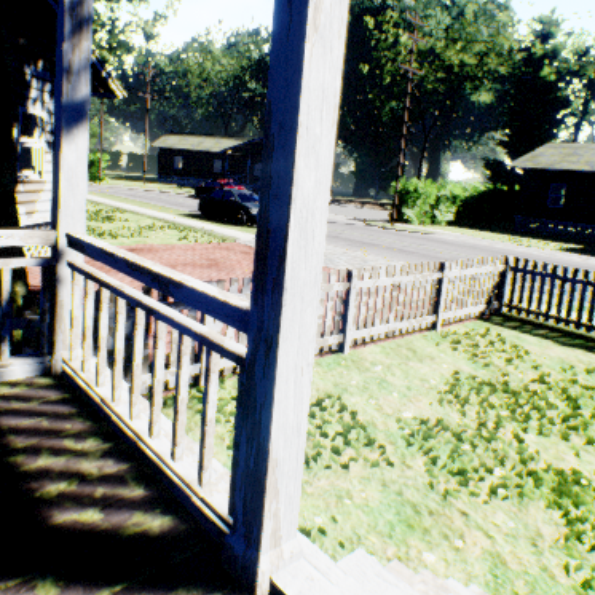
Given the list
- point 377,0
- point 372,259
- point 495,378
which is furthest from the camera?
point 377,0

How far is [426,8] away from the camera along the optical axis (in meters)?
63.6

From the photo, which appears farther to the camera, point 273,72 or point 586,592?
point 586,592

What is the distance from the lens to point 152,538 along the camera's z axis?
2.39 meters

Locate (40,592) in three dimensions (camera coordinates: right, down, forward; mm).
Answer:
(-973, 1098, 2060)

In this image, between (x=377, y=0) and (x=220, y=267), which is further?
(x=377, y=0)

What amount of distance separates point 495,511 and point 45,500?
356 centimetres

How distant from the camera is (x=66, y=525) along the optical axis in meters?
2.41

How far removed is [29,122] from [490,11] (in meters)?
70.0

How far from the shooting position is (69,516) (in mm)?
2469

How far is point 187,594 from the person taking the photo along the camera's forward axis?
2121mm

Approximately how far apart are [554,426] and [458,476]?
6.63 ft

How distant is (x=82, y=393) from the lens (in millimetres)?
3607

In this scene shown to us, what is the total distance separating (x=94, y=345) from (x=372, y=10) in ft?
239

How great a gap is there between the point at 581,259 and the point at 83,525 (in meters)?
24.2

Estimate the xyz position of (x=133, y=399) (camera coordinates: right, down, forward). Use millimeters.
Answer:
(-964, 578, 3067)

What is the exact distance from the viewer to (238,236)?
755 inches

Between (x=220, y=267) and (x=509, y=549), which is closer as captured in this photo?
(x=509, y=549)

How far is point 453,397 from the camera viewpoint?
22.0 ft

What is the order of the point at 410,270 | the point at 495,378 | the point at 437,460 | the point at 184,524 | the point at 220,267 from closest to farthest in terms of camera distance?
the point at 184,524 → the point at 437,460 → the point at 495,378 → the point at 410,270 → the point at 220,267

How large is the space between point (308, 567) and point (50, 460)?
1.55 metres

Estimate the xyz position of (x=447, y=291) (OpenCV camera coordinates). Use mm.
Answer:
(2827, -175, 9718)

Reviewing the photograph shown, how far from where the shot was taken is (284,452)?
2061 mm
